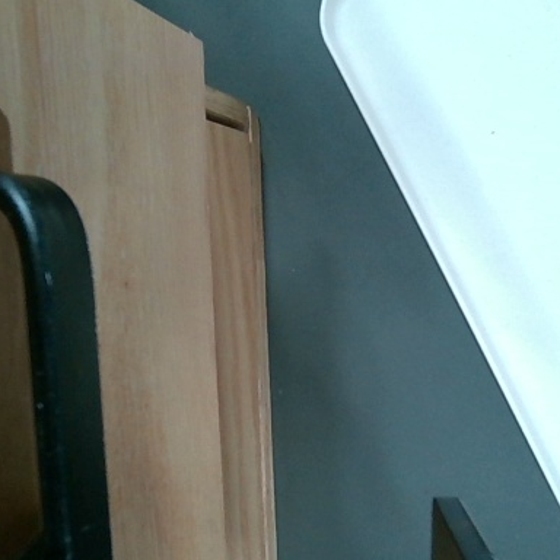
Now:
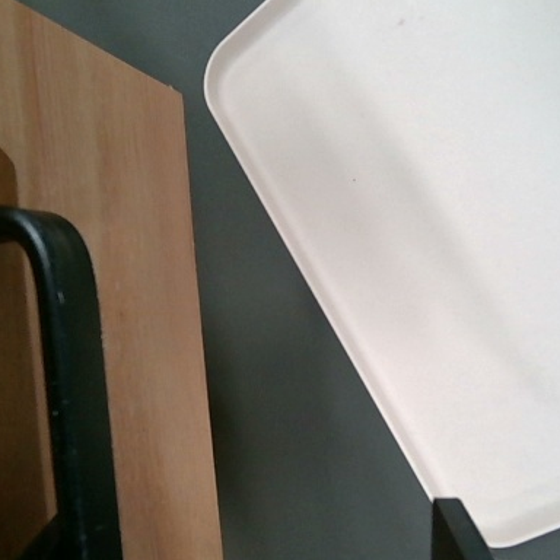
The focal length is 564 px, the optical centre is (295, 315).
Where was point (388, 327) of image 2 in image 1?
[519, 301]
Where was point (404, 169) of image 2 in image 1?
[556, 122]
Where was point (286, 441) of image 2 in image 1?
[386, 416]
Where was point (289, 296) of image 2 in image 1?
[402, 260]
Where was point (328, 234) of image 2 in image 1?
[456, 192]
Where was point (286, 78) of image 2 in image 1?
[419, 8]
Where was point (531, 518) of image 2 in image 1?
out of view
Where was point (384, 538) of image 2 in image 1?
[490, 528]
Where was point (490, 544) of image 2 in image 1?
out of view
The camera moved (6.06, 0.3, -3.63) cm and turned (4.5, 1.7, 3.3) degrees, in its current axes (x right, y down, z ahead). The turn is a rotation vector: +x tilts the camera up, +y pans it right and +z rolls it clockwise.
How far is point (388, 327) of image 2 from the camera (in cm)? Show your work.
Match in image 1: (519, 301)
Lens distortion: small
With the camera's turn undone = (519, 301) rotated by (-4.5, -1.7, -3.3) degrees = (500, 333)
Disparity in x = 500 - 388 = 112 px
Pixels from centre = 500 - 295 = 205 px
Depth = (focal length * move right - pixels from centre * move ahead) / disparity = (564 * 6.06 - 205 * (-3.63)) / 112 = (3417.84 - (-744.15)) / 112 = 4161.99 / 112 = 37.2 cm
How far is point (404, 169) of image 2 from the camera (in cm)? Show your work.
Match in image 1: (556, 122)
Lens distortion: small
With the camera's turn undone = (556, 122) rotated by (-4.5, -1.7, -3.3) degrees = (520, 159)
Disparity in x = 520 - 404 = 116 px
Pixels from centre = 520 - 295 = 225 px
Depth = (focal length * move right - pixels from centre * move ahead) / disparity = (564 * 6.06 - 225 * (-3.63)) / 116 = (3417.84 - (-816.75)) / 116 = 4234.59 / 116 = 36.5 cm
